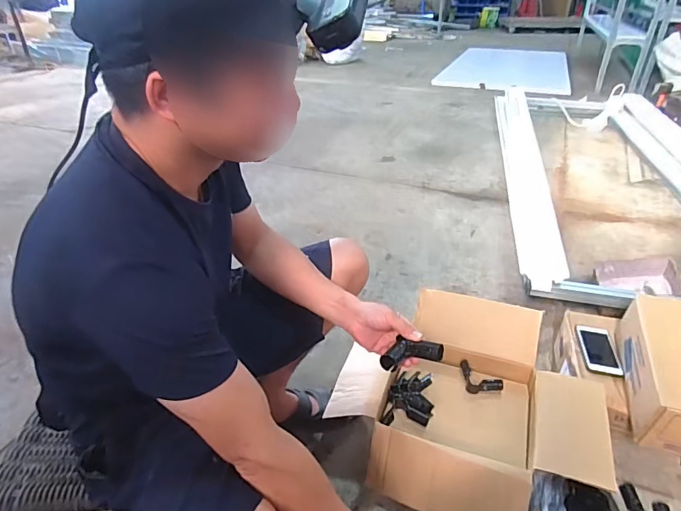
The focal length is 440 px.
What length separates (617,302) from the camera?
3.947 ft

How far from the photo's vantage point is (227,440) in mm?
561

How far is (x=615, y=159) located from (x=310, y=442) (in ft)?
7.496

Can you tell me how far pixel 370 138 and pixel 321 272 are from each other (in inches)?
83.53

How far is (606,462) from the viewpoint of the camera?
83.4cm

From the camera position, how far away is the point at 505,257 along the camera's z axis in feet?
5.565

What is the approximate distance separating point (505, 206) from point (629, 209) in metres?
0.535

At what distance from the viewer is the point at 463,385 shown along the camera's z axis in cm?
105.5

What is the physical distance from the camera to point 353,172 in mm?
2411

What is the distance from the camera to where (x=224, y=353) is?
570 mm

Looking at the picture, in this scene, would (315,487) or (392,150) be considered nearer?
(315,487)

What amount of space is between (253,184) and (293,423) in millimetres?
1431

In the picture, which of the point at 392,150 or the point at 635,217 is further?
the point at 392,150

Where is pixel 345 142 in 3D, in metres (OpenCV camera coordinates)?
(0.028, -0.651, 2.569)

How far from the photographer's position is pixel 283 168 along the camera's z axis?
236.8 centimetres

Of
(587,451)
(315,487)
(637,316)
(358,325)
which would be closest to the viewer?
(315,487)

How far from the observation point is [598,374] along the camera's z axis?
1009 mm

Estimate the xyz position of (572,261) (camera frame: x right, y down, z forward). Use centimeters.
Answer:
(88.8, 2.4, 170.1)

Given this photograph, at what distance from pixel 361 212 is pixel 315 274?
3.867 ft

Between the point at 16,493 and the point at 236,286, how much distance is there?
488mm

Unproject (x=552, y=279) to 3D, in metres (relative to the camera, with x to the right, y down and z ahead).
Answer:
(0.603, 0.068, 1.266)

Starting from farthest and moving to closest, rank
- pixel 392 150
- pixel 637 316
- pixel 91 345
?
pixel 392 150 → pixel 637 316 → pixel 91 345

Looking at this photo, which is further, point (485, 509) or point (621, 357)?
point (621, 357)
